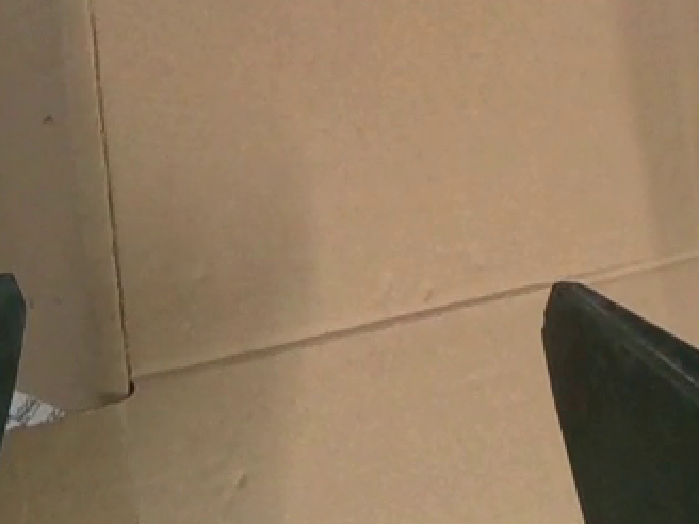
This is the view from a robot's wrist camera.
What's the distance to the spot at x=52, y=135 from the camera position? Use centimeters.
16.0 cm.
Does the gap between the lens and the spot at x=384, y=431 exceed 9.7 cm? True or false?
True.
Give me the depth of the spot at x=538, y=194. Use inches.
9.2 in.
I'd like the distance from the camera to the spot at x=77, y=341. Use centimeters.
16.2 cm.
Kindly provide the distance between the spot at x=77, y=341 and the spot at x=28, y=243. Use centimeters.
2.6 cm.
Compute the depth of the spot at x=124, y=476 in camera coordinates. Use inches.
6.3 in.
